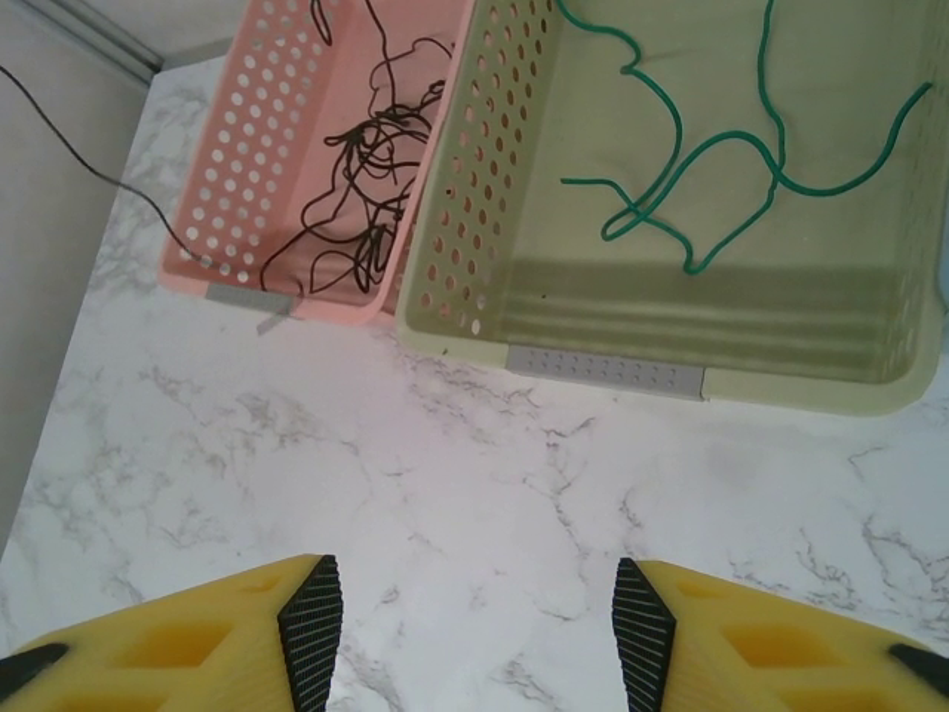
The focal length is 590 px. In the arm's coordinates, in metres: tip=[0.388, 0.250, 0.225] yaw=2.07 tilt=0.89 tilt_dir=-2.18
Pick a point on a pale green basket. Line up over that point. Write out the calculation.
Pale green basket: pixel (816, 315)
Where the gripper would land: (700, 561)
Error right in the image: about 0.064 m
Error up in the image: about 0.106 m
Image right, in the arm's axes = (cos(yaw), sin(yaw)) = (cos(2.07), sin(2.07)) = (-0.479, 0.878)
Image up, in the arm's axes = (-sin(yaw), cos(yaw)) = (-0.878, -0.479)
Move = error right * image right + error up * image up = 0.064 * (-0.479, 0.878) + 0.106 * (-0.878, -0.479) = (-0.124, 0.005) m
Target = tip + move = (0.388, 0.250) + (-0.124, 0.005) = (0.264, 0.255) m
Length of the move = sqrt((-0.124)^2 + 0.005^2) = 0.124 m
Lined up before moving (within 0.02 m)? 0.124 >= 0.02, so no
